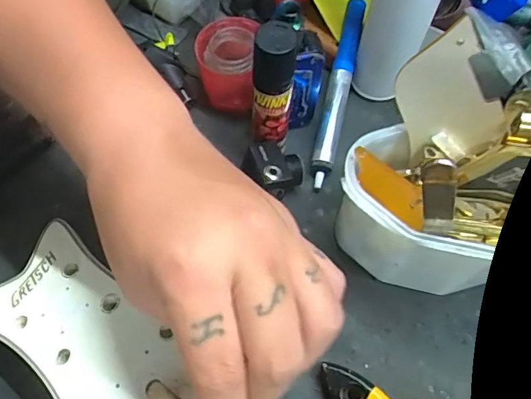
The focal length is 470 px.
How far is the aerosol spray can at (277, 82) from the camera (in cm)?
34.2
